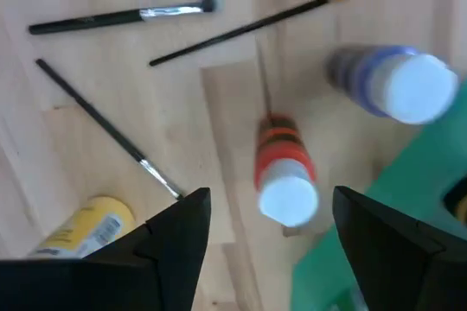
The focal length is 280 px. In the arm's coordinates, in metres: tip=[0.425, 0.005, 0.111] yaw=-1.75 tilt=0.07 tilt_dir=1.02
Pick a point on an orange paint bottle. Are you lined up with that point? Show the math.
Orange paint bottle: at (281, 173)
Spot straight below the gripper: (279, 183)
Offset right in the image ≈ 0.001 m
Offset up in the image ≈ 0.003 m
Image right, in the arm's axes = (cos(yaw), sin(yaw)) = (cos(-1.75), sin(-1.75)) = (-0.178, -0.984)
Image up, in the arm's axes = (-sin(yaw), cos(yaw)) = (0.984, -0.178)
Move = offset right × image right + offset up × image up = 0.001 × (-0.178, -0.984) + 0.003 × (0.984, -0.178) = (0.003, -0.002) m
New position = tip + move = (0.425, 0.005) + (0.003, -0.002) = (0.428, 0.003) m
Length of the move = √(0.003² + (-0.002)²) = 0.004 m
Lined up (within 0.02 m)? 0.004 < 0.02, so yes
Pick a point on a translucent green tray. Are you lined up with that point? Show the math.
Translucent green tray: at (461, 130)
Spot straight below the gripper: (279, 183)
Offset right in the image ≈ 0.116 m
Offset up in the image ≈ 0.012 m
Image right, in the arm's axes = (cos(yaw), sin(yaw)) = (cos(-1.75), sin(-1.75)) = (-0.178, -0.984)
Image up, in the arm's axes = (-sin(yaw), cos(yaw)) = (0.984, -0.178)
Move = offset right × image right + offset up × image up = 0.116 × (-0.178, -0.984) + 0.012 × (0.984, -0.178) = (-0.009, -0.116) m
New position = tip + move = (0.425, 0.005) + (-0.009, -0.116) = (0.416, -0.111) m
Length of the move = √((-0.009)² + (-0.116)²) = 0.116 m
Lined up (within 0.02 m)? 0.116 ≥ 0.02, so no
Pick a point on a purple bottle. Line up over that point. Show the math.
Purple bottle: at (392, 79)
Spot straight below the gripper: (279, 183)
Offset right in the image ≈ 0.041 m
Offset up in the image ≈ 0.046 m
Image right, in the arm's axes = (cos(yaw), sin(yaw)) = (cos(-1.75), sin(-1.75)) = (-0.178, -0.984)
Image up, in the arm's axes = (-sin(yaw), cos(yaw)) = (0.984, -0.178)
Move = offset right × image right + offset up × image up = 0.041 × (-0.178, -0.984) + 0.046 × (0.984, -0.178) = (0.038, -0.049) m
New position = tip + move = (0.425, 0.005) + (0.038, -0.049) = (0.463, -0.044) m
Length of the move = √(0.038² + (-0.049)²) = 0.062 m
Lined up to begin with (within 0.02 m)? 0.062 ≥ 0.02, so no
